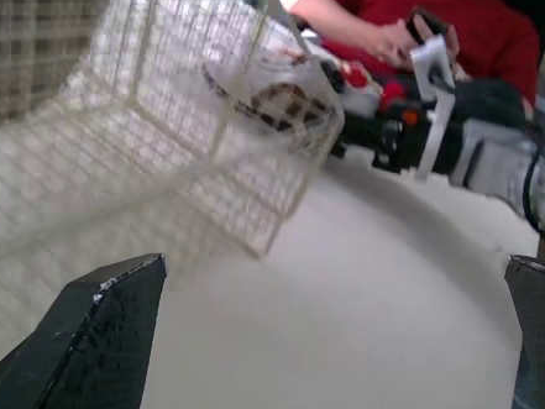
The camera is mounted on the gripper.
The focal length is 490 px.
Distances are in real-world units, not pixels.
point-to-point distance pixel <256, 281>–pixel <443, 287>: 15.5 cm.
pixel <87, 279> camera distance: 7.8 cm.
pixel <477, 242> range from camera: 43.7 cm.
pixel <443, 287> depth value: 36.0 cm.
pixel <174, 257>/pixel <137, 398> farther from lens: Pixel <174, 257>.
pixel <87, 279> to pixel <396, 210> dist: 37.3 cm.
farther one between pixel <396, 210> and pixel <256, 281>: Pixel <396, 210>.
